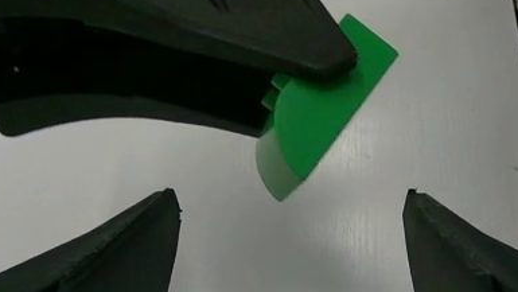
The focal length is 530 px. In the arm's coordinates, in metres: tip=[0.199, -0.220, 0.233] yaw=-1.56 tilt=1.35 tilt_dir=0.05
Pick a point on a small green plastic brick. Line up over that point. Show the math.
Small green plastic brick: at (312, 113)
Going straight down, the gripper lands at: (289, 207)
Error right in the picture ≈ 0.011 m
Error up in the picture ≈ 0.016 m
Picture right, in the arm's axes = (cos(yaw), sin(yaw)) = (cos(-1.56), sin(-1.56)) = (0.011, -1.000)
Picture up, in the arm's axes = (-sin(yaw), cos(yaw)) = (1.000, 0.011)
Move = error right * picture right + error up * picture up = 0.011 * (0.011, -1.000) + 0.016 * (1.000, 0.011) = (0.016, -0.011) m
Target = tip + move = (0.199, -0.220) + (0.016, -0.011) = (0.215, -0.231) m
Length of the move = sqrt(0.016^2 + (-0.011)^2) = 0.019 m
Lined up already (within 0.02 m)? 0.019 < 0.02, so yes
